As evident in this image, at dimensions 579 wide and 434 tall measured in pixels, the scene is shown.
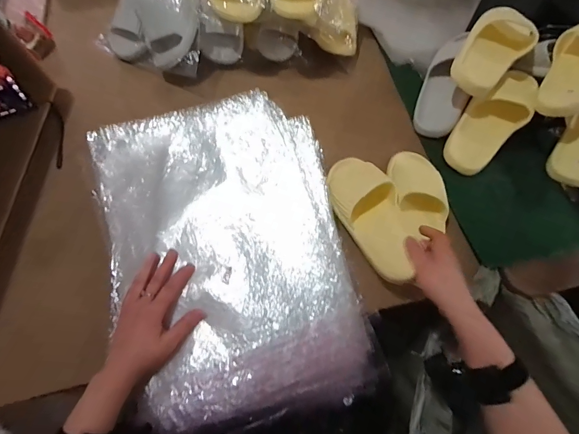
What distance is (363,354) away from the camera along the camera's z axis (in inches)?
18.83

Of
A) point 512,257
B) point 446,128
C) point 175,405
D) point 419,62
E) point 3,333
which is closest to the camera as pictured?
point 175,405

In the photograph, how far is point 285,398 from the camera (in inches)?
18.34

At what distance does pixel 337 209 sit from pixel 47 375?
1.667 ft

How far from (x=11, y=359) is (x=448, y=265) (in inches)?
24.87

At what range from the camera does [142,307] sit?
471 mm

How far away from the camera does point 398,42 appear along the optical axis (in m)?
0.724

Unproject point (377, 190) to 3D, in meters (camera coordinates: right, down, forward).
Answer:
(0.146, -0.045, 0.529)

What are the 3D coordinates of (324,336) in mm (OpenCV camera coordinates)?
(50, 168, 473)

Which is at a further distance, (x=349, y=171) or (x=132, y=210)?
(x=349, y=171)

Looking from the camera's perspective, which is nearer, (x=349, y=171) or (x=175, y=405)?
(x=175, y=405)

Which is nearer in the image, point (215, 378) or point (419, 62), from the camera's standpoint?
point (215, 378)

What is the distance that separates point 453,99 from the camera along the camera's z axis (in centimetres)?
64.3

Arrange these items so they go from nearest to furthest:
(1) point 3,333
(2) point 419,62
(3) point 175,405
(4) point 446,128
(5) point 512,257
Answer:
(3) point 175,405
(1) point 3,333
(5) point 512,257
(4) point 446,128
(2) point 419,62

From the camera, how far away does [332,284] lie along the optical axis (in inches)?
19.18

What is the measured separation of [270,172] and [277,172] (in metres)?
0.012

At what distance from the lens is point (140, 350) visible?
446 mm

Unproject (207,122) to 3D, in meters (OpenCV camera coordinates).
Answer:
(-0.148, -0.174, 0.580)

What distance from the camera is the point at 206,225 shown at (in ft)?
1.745

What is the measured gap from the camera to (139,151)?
51.8 cm

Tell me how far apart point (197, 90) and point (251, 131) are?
231 mm

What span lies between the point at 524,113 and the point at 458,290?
0.396 metres

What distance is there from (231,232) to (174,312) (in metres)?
0.142
